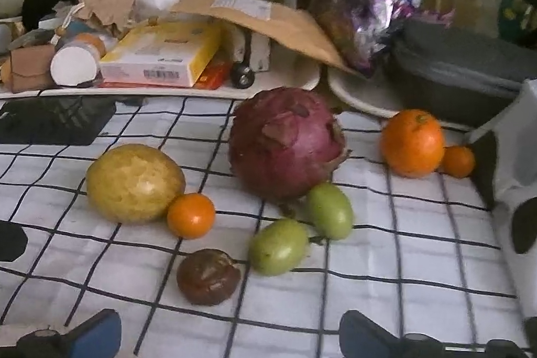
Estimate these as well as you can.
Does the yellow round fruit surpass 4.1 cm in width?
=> Yes
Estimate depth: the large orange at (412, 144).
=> ~26.2 cm
